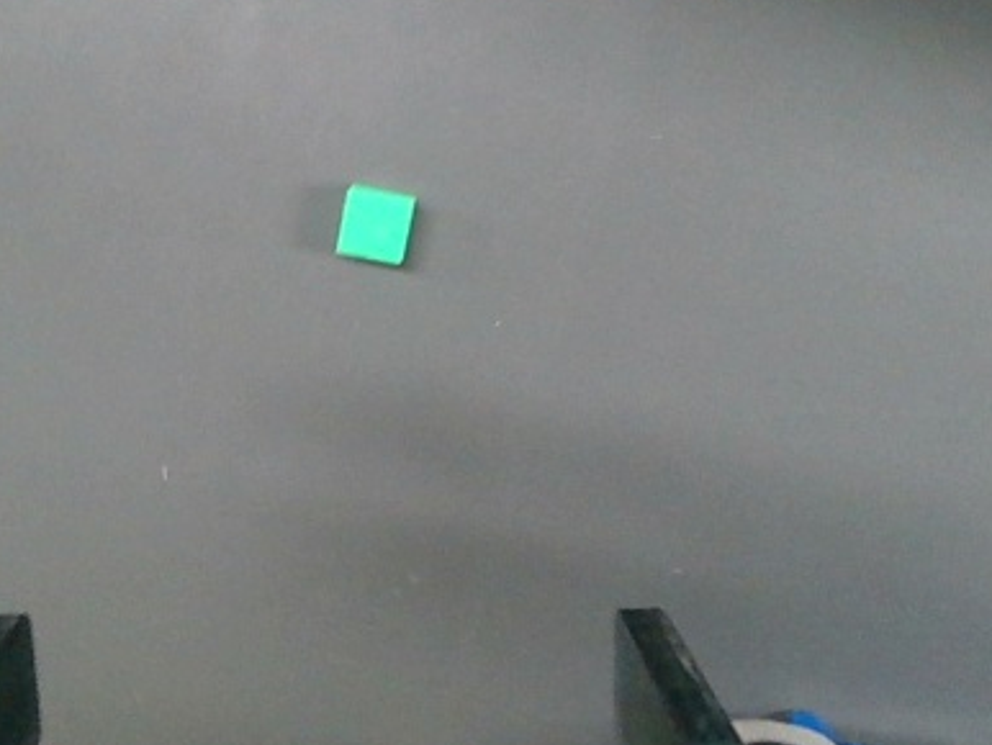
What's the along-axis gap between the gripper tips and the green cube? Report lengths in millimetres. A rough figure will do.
372
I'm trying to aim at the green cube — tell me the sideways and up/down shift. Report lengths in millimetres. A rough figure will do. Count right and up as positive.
(+1, +66)
